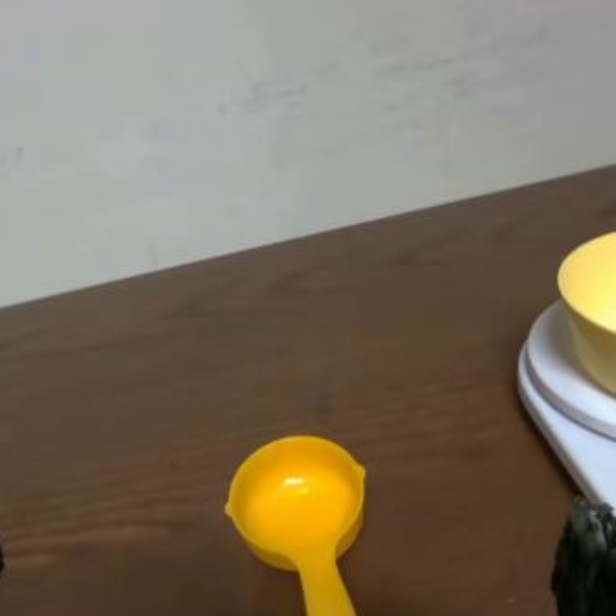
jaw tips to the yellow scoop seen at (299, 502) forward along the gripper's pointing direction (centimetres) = 16.6
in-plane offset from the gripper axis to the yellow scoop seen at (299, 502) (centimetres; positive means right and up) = 1.0, -14.0
